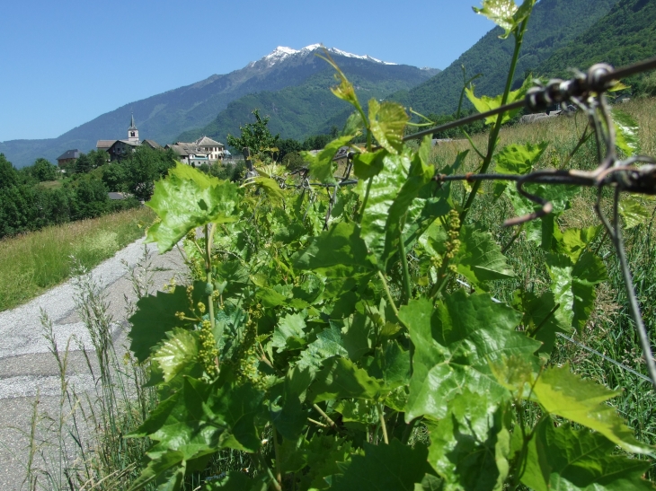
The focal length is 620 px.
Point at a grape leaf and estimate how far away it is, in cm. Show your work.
Pixel: (458, 349)
Opposite edges: (406, 407), (507, 306)
Size in the image = √((507 − 406)² + (407 − 306)²) = 143 px
True size ≈ 13.0 cm
Depth = focal length × true size / size in the image = 620 × 13.0 / 143 = 56.4 cm
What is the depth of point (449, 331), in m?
0.57
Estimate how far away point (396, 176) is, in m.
0.57
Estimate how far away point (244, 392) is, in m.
0.57
